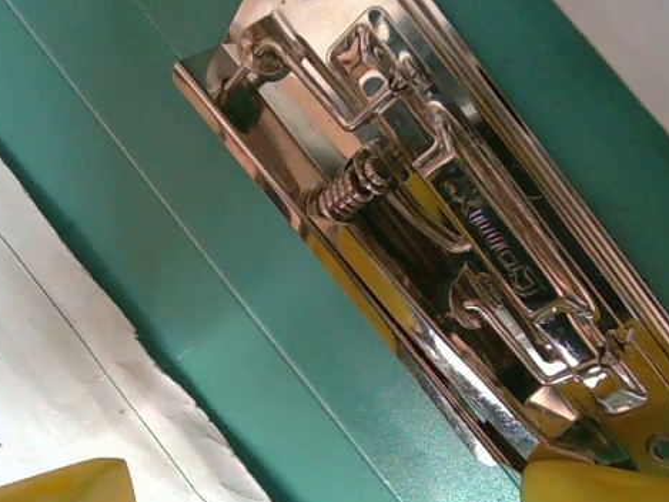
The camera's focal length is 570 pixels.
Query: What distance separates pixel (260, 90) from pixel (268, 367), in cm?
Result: I'd say 5.0cm.
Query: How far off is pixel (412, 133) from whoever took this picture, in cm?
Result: Close to 8.2cm.
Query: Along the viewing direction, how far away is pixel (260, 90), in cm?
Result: Approximately 8.8cm.
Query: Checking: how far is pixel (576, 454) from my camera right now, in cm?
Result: I'd say 8.6cm.
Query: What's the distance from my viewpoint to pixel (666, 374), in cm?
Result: Roughly 8.1cm.
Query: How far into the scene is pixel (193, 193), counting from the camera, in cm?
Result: Maybe 10.1cm.
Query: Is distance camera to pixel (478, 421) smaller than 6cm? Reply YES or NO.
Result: NO
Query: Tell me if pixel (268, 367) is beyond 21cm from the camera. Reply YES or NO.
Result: NO
